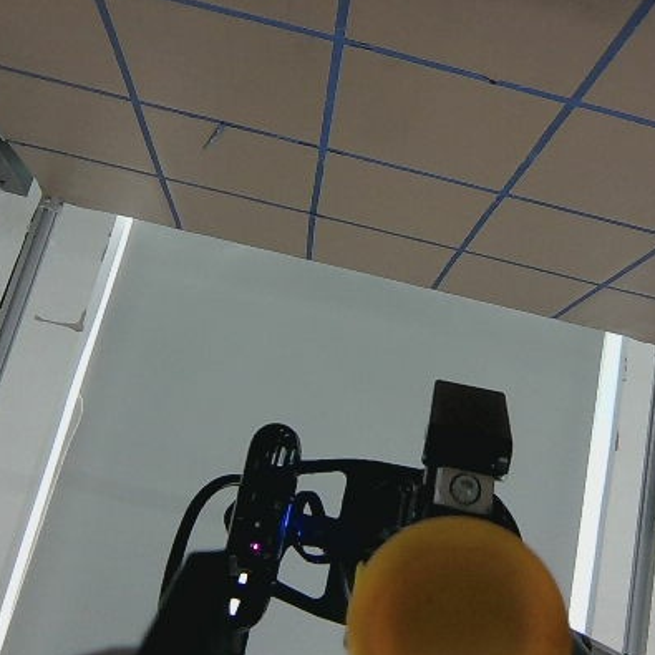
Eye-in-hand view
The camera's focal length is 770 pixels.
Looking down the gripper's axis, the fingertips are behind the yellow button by 8mm.
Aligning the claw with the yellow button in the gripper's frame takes 3mm to the right and 13mm down.
